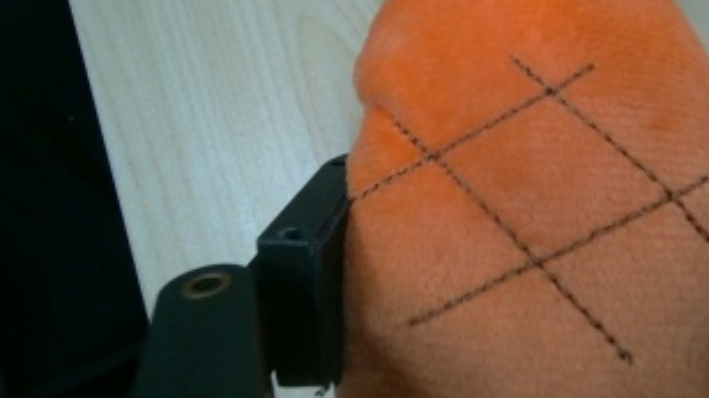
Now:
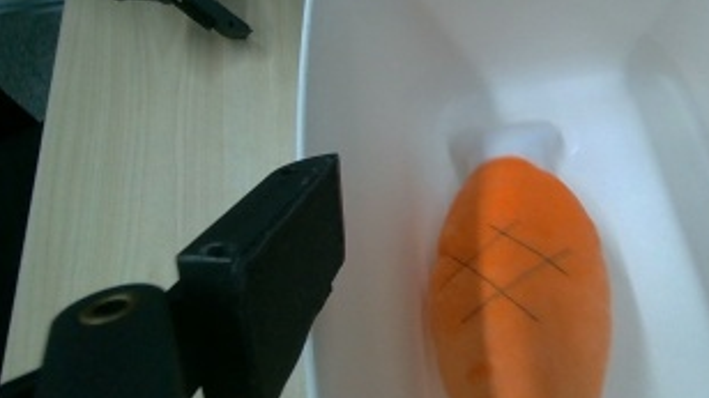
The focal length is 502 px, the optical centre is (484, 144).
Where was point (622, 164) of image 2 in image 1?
out of view
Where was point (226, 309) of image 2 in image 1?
on the gripper
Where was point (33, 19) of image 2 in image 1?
out of view
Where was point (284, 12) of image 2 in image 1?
out of view
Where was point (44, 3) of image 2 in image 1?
out of view
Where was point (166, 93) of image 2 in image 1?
out of view
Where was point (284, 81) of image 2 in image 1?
out of view
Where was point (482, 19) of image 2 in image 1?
out of view
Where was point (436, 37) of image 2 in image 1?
out of view
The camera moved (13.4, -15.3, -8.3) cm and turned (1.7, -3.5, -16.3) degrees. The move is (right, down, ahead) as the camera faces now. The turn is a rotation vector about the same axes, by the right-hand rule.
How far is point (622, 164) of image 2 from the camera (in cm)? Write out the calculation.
Same point in image 1: out of view, so can't triangulate
Estimated depth ≈ 28.1 cm
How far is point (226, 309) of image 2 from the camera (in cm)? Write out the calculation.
Same point in image 1: it moves with the camera, so can't triangulate
Estimated depth ≈ 6.1 cm
